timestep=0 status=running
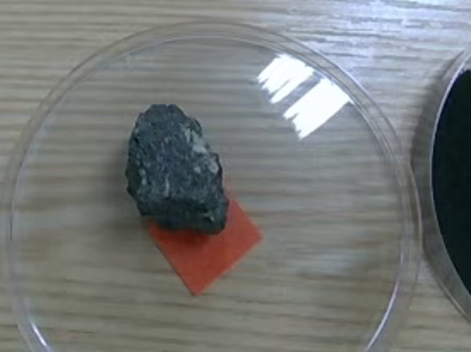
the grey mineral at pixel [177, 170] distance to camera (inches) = 5
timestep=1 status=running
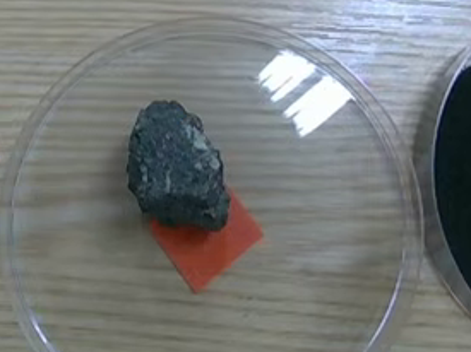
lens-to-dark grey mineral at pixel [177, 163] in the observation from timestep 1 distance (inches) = 5
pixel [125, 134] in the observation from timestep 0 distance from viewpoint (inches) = 6
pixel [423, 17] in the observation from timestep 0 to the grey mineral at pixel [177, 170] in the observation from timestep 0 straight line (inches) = 3
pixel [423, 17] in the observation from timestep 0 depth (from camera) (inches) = 7
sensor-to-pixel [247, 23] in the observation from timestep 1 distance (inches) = 6
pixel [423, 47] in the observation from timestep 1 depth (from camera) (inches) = 7
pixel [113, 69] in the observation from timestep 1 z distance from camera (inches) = 6
